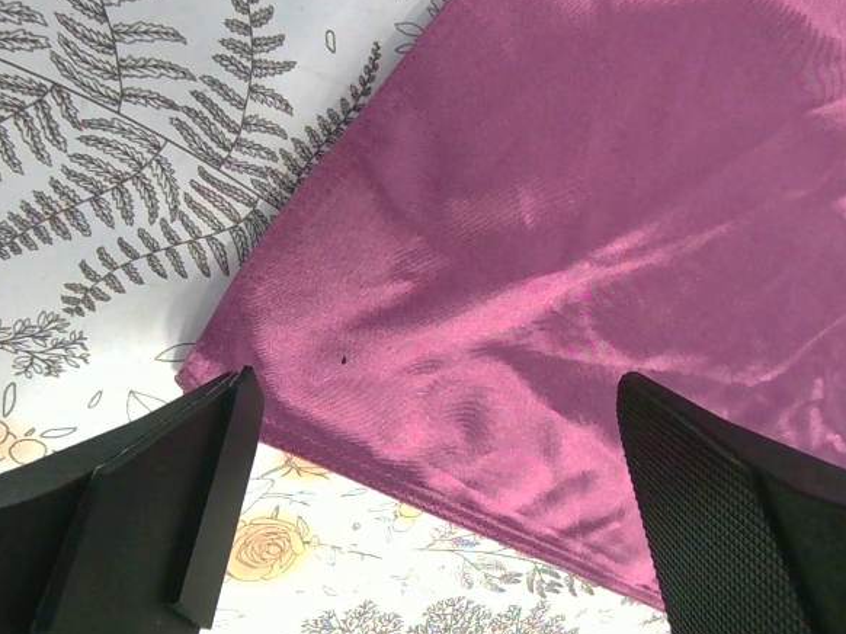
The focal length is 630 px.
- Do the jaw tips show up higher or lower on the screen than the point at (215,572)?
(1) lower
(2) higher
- 2
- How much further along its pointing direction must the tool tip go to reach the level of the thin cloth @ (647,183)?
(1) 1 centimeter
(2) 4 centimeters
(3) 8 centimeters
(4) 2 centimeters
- 3
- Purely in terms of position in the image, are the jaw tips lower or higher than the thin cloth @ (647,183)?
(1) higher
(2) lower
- 2
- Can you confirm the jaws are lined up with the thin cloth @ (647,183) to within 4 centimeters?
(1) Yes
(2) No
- 2
